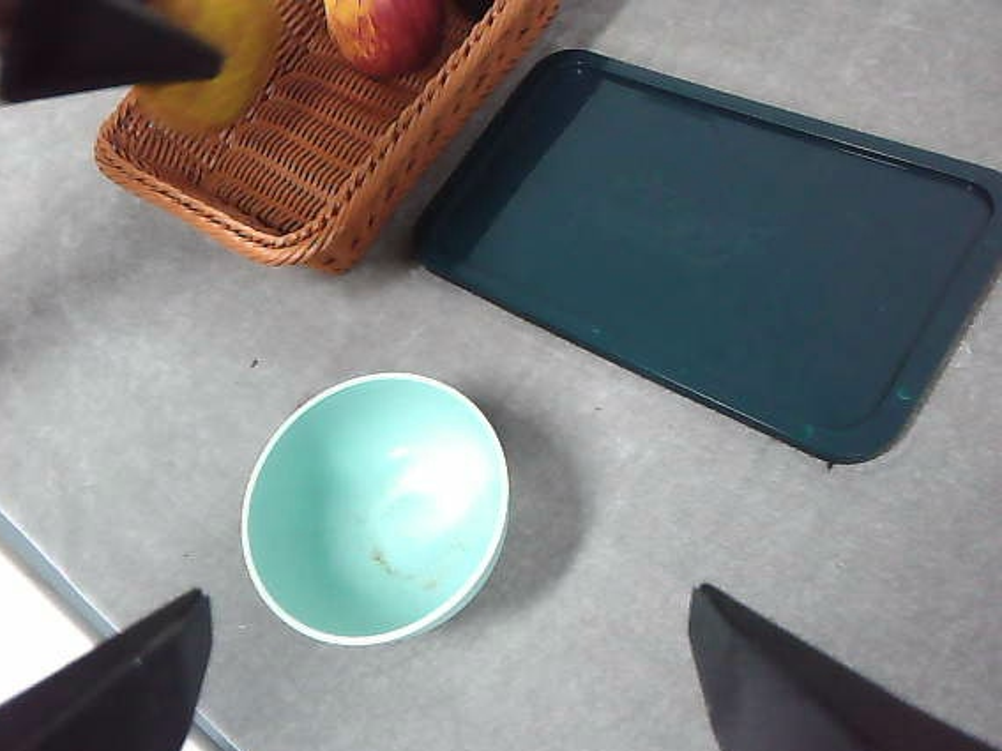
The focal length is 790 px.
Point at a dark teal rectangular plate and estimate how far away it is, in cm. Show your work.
Pixel: (721, 248)
Edge pixels: (491, 120), (960, 339)
Apparent size = √((960 - 491)² + (339 - 120)²) = 518 px
Physical size ≈ 27.0 cm
Depth = focal length · physical size / apparent size = 790 · 27.0 / 518 = 41.2 cm
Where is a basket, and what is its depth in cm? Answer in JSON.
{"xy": [313, 142], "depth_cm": 49.6}
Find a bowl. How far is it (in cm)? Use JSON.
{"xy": [373, 509], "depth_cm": 39.4}
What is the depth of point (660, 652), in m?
0.333
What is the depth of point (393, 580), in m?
0.376
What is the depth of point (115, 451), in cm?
45.4
